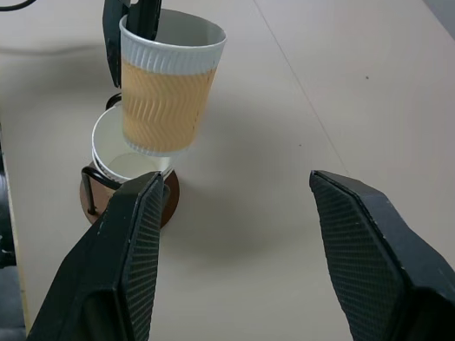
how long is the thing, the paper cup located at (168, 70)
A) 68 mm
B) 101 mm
B) 101 mm
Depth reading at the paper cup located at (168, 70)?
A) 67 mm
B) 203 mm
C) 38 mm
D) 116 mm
B) 203 mm
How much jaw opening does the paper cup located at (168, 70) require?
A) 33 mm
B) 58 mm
B) 58 mm
